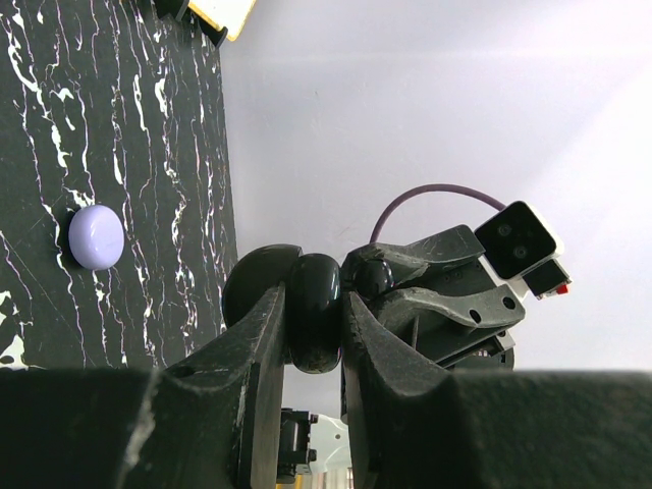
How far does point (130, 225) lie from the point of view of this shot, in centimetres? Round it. About 37 cm
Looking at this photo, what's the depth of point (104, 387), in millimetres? About 34 mm
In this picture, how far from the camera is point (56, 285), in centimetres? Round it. About 27 cm
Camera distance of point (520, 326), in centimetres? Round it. About 74 cm
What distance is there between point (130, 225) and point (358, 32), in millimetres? About 501 mm
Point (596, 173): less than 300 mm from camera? Nope
